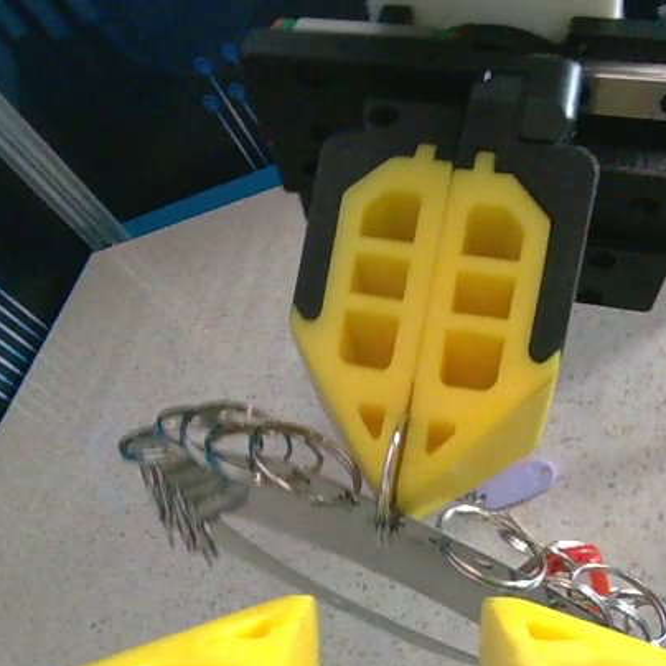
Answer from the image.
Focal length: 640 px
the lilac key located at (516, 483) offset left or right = Right 7.0 cm.
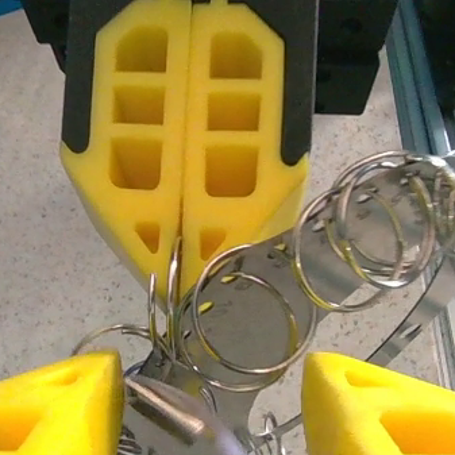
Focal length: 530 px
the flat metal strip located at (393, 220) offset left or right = Right 3.3 cm.
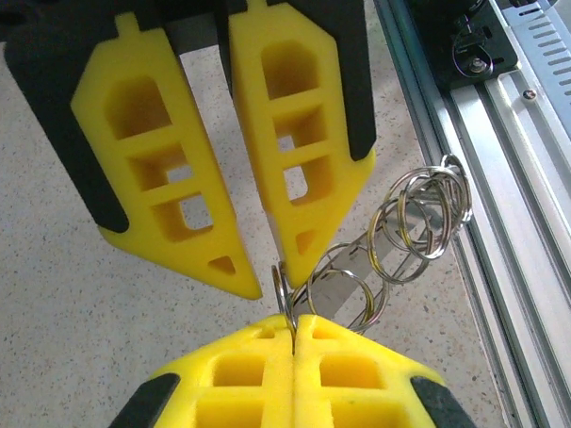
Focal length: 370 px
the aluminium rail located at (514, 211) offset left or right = Right 17.3 cm.
